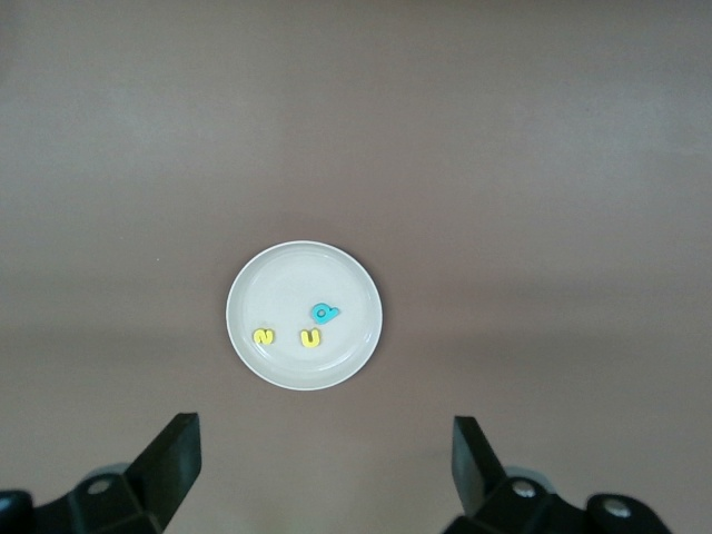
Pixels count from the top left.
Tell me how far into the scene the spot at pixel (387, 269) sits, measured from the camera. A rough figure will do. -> That's 22 in.
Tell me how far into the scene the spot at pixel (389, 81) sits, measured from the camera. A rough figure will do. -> That's 20 in.
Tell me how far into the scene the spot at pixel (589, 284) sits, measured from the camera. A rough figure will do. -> That's 23 in.
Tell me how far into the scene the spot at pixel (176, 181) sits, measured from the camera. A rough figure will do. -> That's 21 in.
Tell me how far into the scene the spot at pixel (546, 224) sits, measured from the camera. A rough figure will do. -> That's 22 in.
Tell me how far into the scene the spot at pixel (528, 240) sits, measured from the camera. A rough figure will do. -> That's 22 in.
